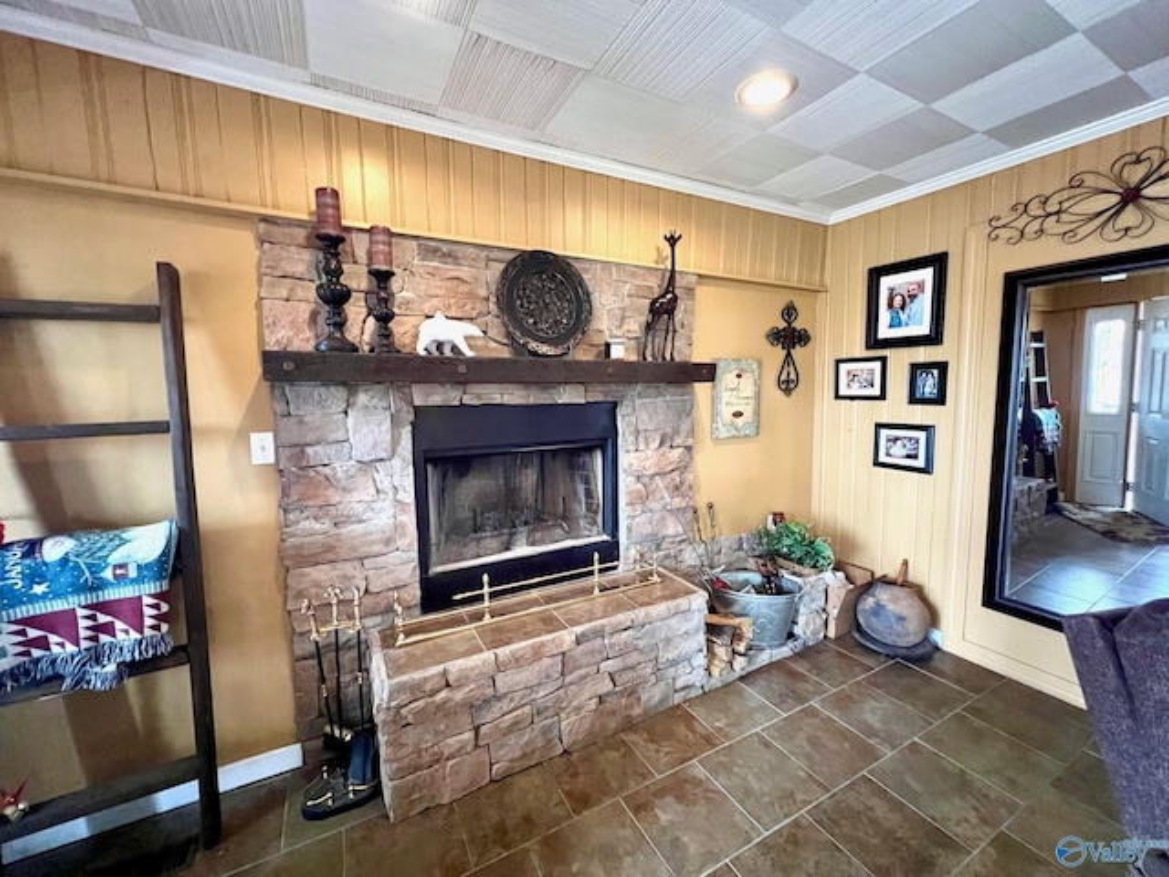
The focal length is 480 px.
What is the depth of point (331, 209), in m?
1.692
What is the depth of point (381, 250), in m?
1.798
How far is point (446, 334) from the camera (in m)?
1.931
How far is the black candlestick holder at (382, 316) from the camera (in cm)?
186.0
